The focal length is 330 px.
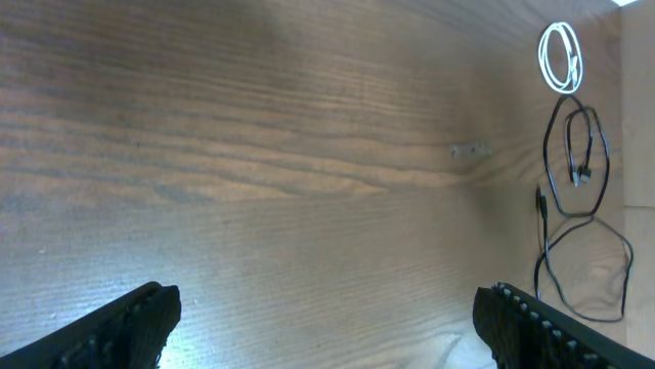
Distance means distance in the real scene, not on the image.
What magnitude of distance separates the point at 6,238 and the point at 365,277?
0.264m

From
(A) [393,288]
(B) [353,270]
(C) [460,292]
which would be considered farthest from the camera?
(C) [460,292]

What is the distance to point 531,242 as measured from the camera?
486mm

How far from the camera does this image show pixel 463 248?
0.402 meters

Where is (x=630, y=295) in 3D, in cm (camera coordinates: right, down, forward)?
(61.9, 22.8, 67.7)

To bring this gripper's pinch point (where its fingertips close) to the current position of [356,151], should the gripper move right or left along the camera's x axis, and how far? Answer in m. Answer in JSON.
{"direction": "right", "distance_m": 0.026}

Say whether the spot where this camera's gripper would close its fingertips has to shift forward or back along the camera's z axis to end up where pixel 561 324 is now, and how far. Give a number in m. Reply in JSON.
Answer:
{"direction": "back", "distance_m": 0.025}

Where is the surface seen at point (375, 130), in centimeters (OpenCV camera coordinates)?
(4.5, -5.3, 32.9)

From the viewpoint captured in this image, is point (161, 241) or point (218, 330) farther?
point (218, 330)

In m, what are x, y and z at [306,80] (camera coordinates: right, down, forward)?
(-0.020, -0.091, 0.289)

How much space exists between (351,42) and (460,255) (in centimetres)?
27.1

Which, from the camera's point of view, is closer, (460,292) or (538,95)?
(460,292)

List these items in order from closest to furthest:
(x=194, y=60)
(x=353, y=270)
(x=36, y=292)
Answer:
(x=36, y=292)
(x=194, y=60)
(x=353, y=270)

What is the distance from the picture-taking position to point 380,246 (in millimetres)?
333

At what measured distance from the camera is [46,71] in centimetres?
19.6

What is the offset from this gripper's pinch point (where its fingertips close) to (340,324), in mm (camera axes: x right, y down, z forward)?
(11, 95, 212)

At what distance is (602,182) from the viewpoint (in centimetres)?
62.2

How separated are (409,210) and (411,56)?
16.5 centimetres

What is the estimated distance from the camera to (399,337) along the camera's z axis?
346 mm

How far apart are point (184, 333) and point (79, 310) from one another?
0.067 metres

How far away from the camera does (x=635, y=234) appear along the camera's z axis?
0.669 metres

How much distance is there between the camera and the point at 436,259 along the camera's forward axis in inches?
14.81

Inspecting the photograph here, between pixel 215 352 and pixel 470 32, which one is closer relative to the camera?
pixel 215 352

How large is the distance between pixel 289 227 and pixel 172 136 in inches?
4.46

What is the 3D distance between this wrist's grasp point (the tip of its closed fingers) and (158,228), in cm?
17.7

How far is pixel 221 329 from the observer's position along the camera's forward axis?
0.251 metres

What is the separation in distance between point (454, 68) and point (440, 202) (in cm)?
16.1
